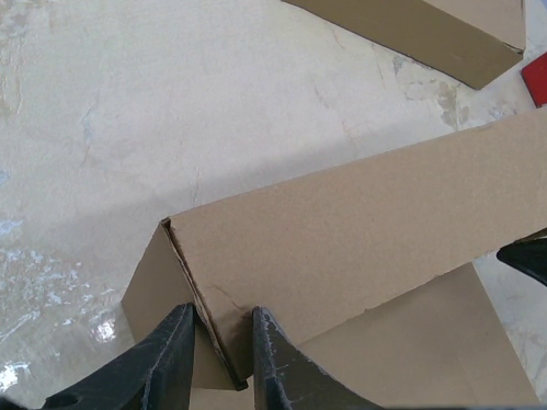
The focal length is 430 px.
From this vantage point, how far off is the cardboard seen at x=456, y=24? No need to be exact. 430 mm.
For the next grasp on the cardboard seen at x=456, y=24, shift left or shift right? Right.
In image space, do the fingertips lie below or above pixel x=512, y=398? Above.
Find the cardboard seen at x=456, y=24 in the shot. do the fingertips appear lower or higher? Lower.
